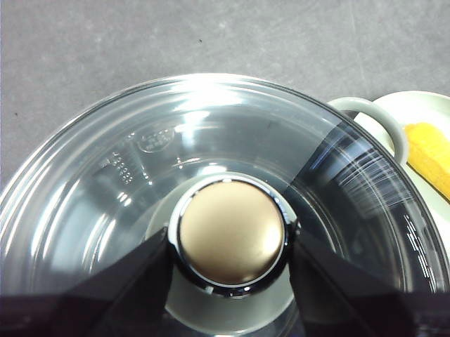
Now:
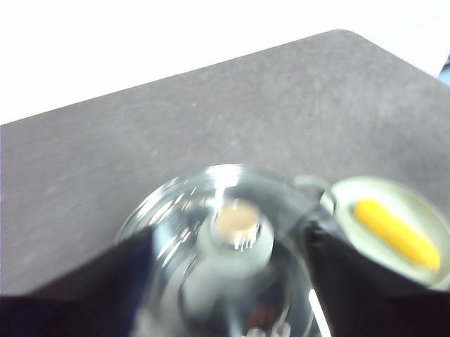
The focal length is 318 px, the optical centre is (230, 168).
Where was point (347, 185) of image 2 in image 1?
[389, 98]
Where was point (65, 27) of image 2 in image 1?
out of view
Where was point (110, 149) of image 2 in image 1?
[31, 28]
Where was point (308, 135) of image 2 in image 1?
[335, 15]
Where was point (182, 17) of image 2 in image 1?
out of view
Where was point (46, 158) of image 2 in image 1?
out of view
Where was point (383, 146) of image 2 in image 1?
[440, 38]
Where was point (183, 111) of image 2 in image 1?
out of view
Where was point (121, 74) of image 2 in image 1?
out of view
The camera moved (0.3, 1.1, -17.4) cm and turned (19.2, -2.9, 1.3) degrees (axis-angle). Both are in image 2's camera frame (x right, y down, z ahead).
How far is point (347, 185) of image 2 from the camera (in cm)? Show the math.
Match in image 1: (389, 98)
Lens distortion: small
Corrected for the turn = (389, 98) rotated by (-19.2, 2.9, -1.3) degrees = (406, 202)
Shift in x = 406 − 347 = 59 px
Pixels from centre = 406 − 230 = 176 px
Depth = (focal length × move right − pixels from centre × move ahead) ÷ shift = (318 × 0.3 − 176 × (-17.4)) ÷ 59 = (95.4 − (-3062.4)) ÷ 59 = 3157.8 ÷ 59 = 53.5 cm
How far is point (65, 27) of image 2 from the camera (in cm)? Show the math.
Match in image 1: out of view, so can't triangulate
Estimated depth ≈ 59.4 cm
